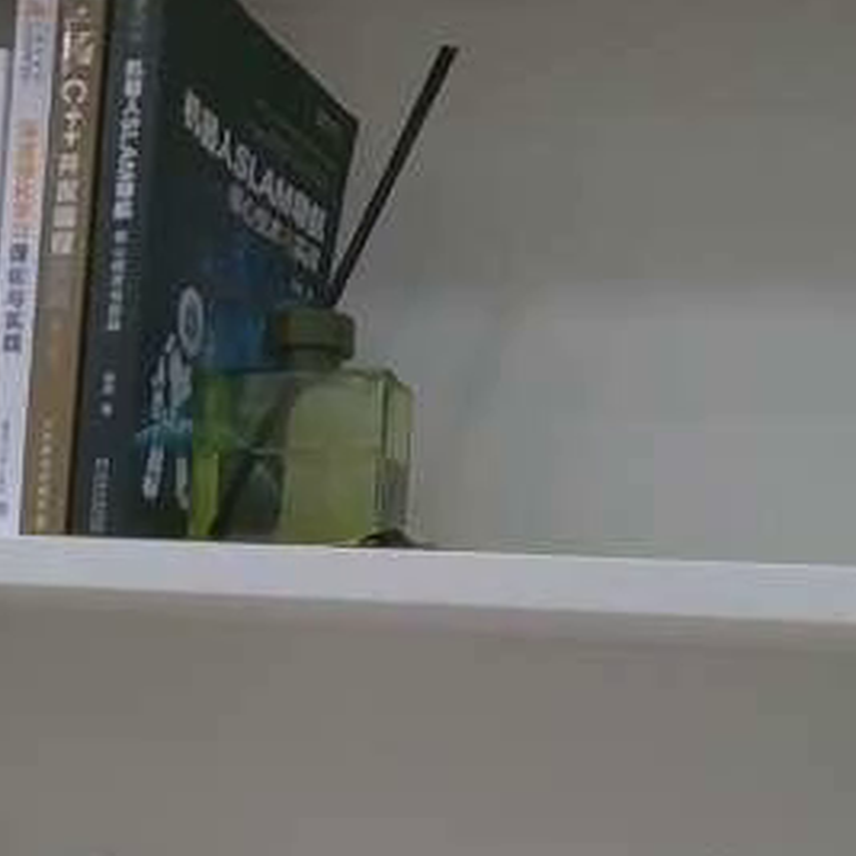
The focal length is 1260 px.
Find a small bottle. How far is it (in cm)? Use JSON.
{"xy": [299, 450], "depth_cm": 53.8}
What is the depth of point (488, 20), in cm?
66.1
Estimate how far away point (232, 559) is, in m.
0.425
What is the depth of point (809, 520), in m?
0.612
